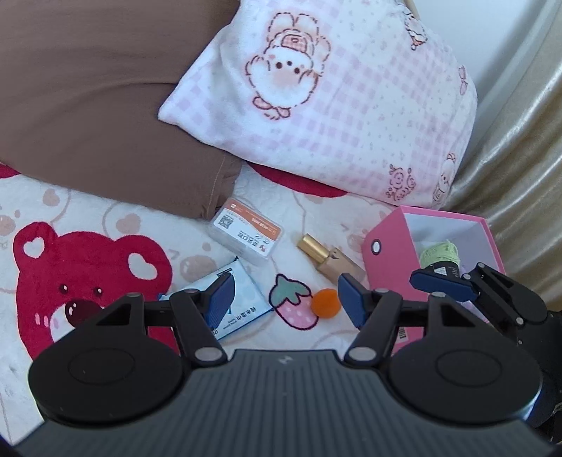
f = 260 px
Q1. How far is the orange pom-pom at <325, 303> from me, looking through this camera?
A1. 32.4 centimeters.

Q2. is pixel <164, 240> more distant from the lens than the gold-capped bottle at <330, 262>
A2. No.

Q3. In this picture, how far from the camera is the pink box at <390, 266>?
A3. 35.7 centimeters.

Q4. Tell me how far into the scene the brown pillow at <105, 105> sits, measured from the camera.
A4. 25.5 centimeters.

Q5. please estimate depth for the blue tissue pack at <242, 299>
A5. 30.8 centimeters.

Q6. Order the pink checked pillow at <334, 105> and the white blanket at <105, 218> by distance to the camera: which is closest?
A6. The white blanket.

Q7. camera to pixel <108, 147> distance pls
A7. 27.4 centimeters.

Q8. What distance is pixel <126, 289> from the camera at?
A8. 26.9 centimeters.

